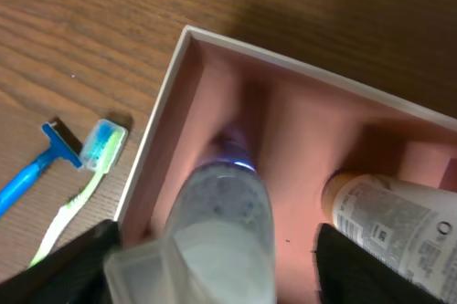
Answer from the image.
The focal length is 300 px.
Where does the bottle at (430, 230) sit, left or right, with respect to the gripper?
right
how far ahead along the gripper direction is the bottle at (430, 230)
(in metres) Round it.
0.02
